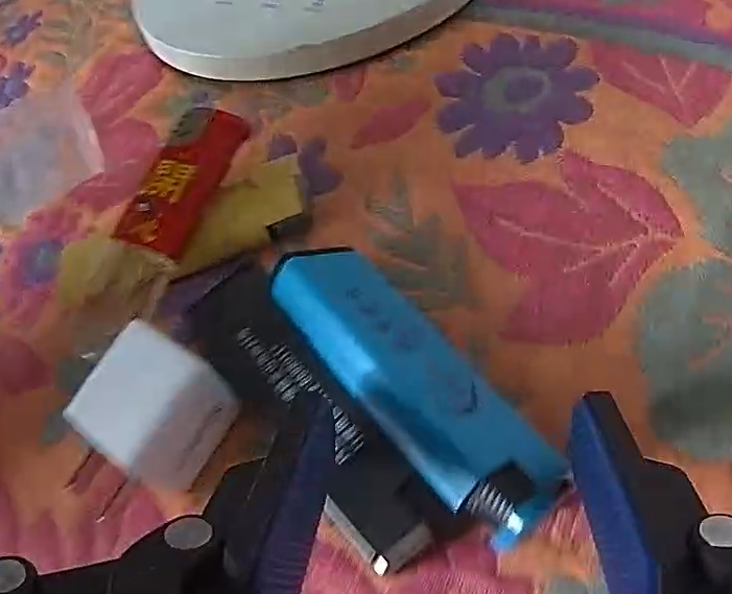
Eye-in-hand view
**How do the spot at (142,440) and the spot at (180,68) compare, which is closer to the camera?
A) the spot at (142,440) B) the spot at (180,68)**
A

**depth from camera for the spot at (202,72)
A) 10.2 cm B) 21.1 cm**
B

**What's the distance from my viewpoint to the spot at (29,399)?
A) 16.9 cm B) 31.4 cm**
A

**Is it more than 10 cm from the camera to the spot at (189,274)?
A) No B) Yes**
B

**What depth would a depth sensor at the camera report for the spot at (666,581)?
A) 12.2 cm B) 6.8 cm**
B

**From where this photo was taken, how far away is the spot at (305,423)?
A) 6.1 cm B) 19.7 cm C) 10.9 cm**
C

